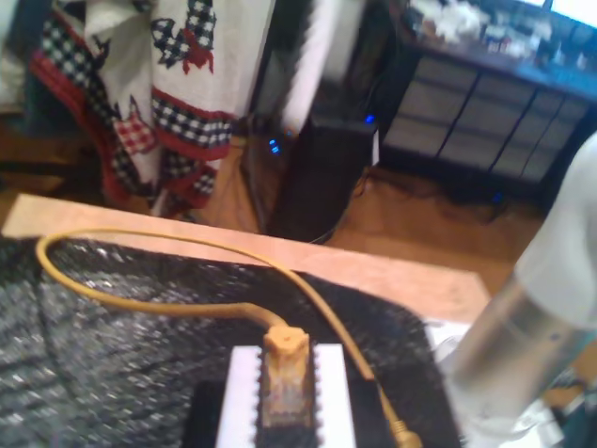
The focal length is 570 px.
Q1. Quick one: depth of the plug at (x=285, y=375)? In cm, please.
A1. ~12.5 cm

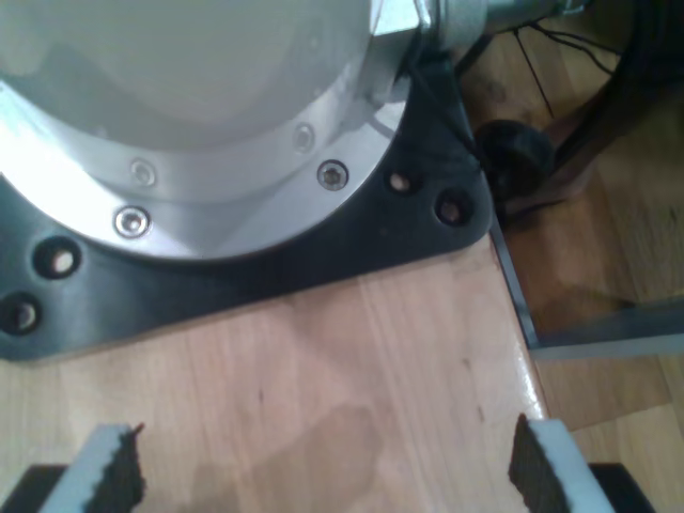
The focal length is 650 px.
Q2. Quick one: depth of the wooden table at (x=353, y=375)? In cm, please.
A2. ~18.8 cm

